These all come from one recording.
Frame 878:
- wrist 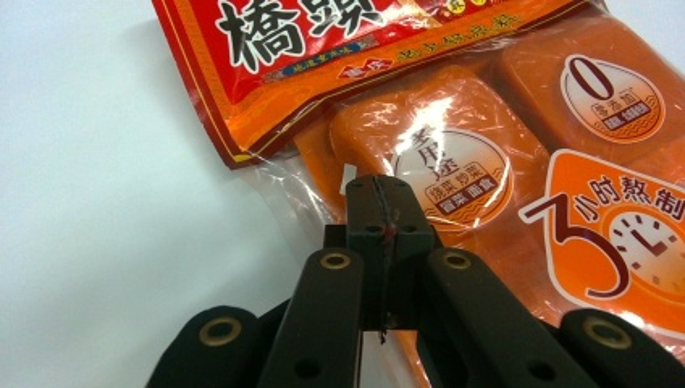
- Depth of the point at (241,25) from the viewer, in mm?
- 127 mm
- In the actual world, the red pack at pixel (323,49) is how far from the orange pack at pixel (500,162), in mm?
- 68 mm
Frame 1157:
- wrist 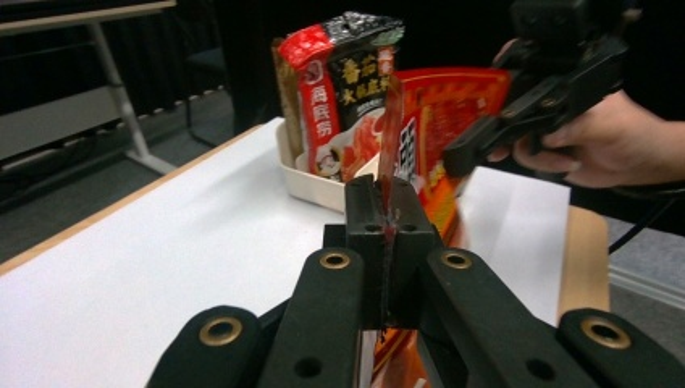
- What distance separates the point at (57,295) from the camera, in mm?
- 340 mm
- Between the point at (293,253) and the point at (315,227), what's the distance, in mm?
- 48 mm
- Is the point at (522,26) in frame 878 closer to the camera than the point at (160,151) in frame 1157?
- Yes
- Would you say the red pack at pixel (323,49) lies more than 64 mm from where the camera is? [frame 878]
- Yes
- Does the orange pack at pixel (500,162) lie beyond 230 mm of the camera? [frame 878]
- No
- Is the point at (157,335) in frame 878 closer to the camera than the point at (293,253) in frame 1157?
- Yes
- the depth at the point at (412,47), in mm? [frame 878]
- 120 mm
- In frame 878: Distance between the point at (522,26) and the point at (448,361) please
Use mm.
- 124 mm
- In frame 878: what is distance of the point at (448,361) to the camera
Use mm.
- 64 mm
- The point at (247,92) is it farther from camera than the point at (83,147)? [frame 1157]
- No
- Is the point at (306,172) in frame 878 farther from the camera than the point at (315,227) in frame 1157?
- No
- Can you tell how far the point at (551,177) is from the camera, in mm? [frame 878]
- 95 mm
